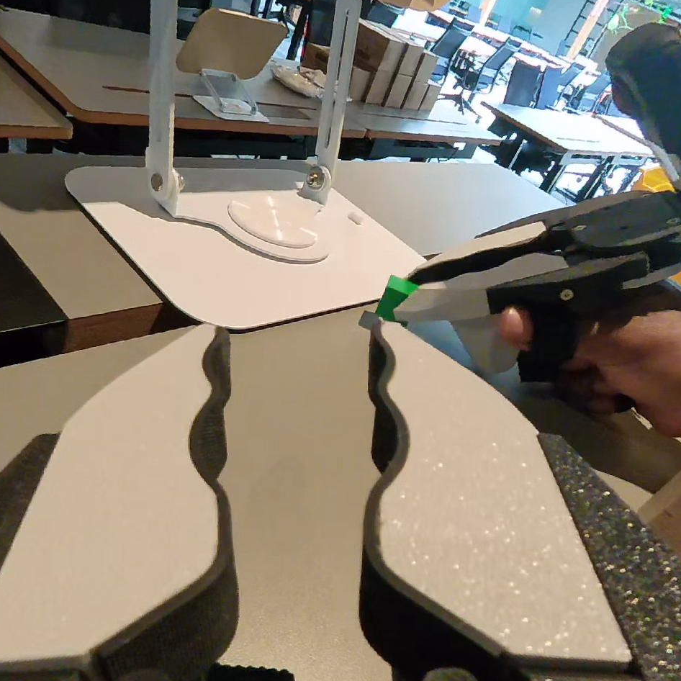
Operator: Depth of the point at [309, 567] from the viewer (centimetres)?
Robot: 19.9
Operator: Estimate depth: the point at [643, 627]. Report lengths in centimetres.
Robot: 6.7
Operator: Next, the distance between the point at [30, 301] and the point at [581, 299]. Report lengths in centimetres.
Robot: 25.6
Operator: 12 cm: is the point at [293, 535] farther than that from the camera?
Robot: Yes
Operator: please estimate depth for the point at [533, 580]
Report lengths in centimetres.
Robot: 7.2
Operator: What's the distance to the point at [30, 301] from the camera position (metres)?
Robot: 0.252
